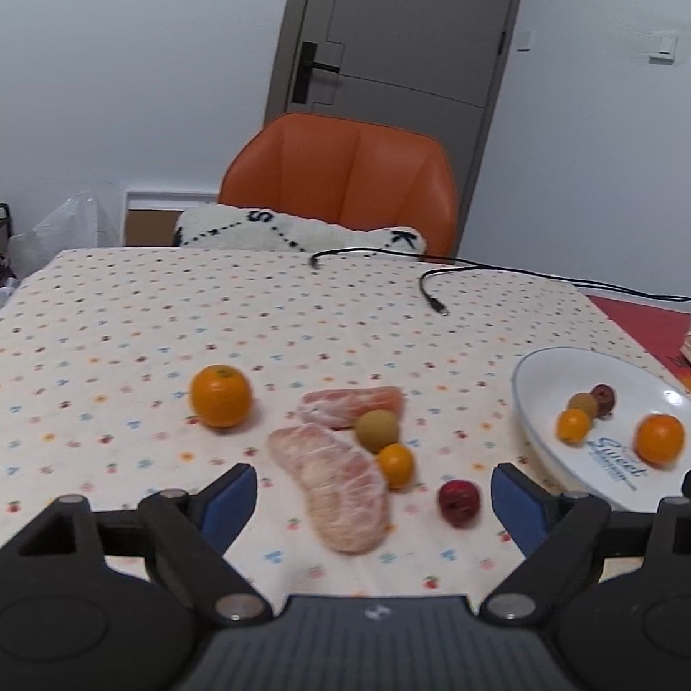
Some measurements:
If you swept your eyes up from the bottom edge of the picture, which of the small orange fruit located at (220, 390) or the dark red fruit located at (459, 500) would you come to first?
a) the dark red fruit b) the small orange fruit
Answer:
a)
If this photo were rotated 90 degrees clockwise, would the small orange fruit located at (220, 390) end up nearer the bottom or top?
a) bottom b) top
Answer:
b)
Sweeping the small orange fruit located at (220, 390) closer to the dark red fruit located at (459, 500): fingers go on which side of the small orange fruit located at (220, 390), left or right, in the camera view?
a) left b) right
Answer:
a)
